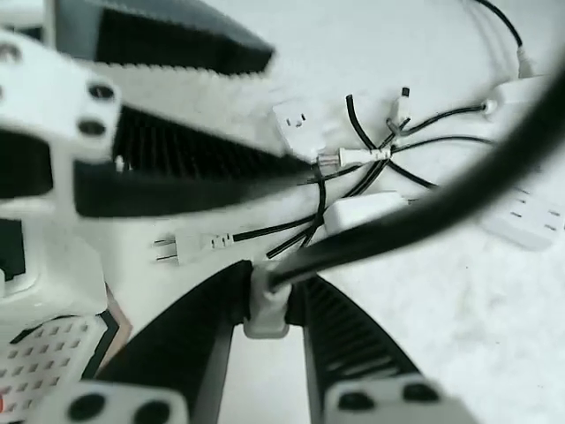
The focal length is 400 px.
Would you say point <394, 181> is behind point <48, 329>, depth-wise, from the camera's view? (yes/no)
yes
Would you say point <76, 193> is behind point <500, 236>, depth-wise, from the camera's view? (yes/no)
no
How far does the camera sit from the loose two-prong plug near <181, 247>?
about 26.8 centimetres
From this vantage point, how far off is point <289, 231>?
about 27.9 centimetres
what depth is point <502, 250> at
about 27.7 centimetres
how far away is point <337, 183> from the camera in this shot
about 29.4 centimetres
